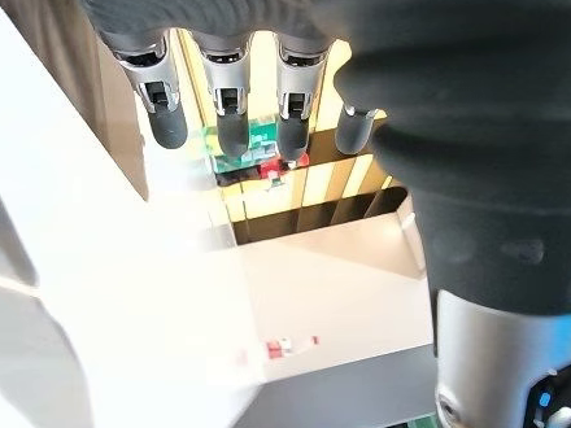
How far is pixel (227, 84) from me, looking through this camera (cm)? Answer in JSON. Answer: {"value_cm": 15.2}
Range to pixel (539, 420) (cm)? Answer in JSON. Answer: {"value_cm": 9.0}
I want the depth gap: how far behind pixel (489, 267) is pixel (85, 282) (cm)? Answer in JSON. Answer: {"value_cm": 6.5}
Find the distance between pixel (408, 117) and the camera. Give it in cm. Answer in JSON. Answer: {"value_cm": 6.5}
